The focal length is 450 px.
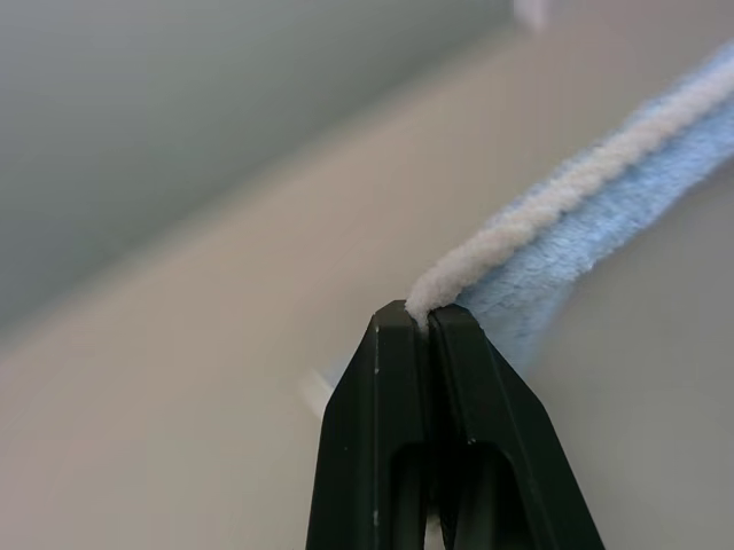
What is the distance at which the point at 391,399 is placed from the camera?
6.3 centimetres

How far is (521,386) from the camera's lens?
0.224ft

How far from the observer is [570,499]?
5.6 centimetres

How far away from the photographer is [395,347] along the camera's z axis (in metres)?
0.07

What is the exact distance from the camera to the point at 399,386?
0.07 metres

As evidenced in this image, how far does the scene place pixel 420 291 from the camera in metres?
0.08
